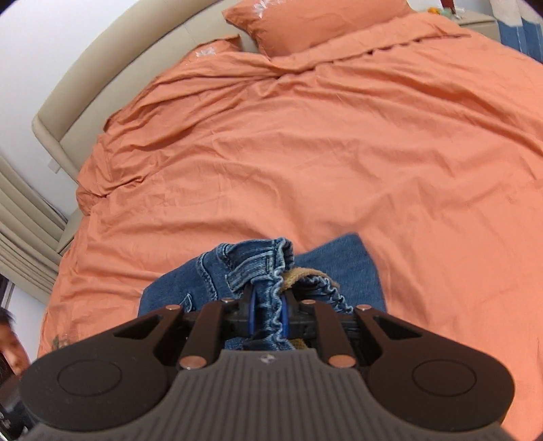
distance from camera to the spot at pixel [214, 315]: 3.3 in
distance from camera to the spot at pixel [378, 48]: 20.0 in
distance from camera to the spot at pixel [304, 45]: 25.4 in
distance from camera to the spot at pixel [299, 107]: 18.7 in
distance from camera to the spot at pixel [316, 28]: 24.0 in
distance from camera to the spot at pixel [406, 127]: 12.4 in
